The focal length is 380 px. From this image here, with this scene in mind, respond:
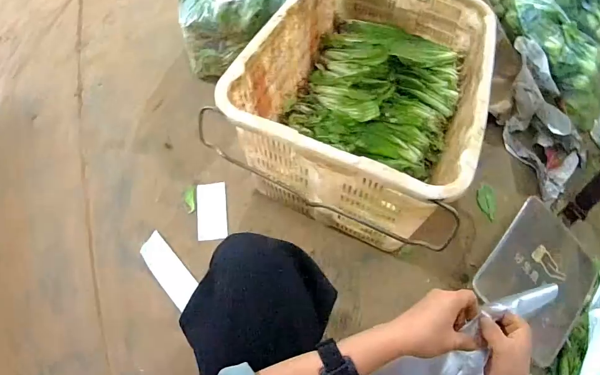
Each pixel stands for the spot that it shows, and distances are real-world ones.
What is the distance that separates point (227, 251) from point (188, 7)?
85.6 centimetres

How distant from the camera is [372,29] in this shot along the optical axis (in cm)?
106.6

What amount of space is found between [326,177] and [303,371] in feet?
1.313

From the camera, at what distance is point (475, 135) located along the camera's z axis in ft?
2.035

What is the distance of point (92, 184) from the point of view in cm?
96.9

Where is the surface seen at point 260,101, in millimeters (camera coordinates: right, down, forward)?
(-85, -194, 845)

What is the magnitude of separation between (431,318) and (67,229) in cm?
93.2

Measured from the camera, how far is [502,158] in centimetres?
104.9

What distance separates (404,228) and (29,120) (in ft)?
4.139

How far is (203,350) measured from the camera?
42.6cm

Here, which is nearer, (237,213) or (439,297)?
(439,297)

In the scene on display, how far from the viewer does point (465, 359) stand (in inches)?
15.46

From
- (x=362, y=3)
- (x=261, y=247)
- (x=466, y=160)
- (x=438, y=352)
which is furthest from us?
(x=362, y=3)

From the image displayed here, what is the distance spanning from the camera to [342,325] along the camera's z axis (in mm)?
811

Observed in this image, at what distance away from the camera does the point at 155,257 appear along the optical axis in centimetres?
86.2

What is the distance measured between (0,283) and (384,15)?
136.4cm

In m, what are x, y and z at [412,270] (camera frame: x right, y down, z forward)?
(0.274, 0.191, 0.872)

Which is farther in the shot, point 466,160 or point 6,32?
point 6,32

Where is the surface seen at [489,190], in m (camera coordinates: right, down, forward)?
(0.536, 0.002, 0.979)

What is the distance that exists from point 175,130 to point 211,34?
0.304 m

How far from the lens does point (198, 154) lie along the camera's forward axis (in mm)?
1024

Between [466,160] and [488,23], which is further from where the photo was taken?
[488,23]

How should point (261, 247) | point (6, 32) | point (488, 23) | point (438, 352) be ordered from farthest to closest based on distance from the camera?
point (6, 32)
point (488, 23)
point (261, 247)
point (438, 352)
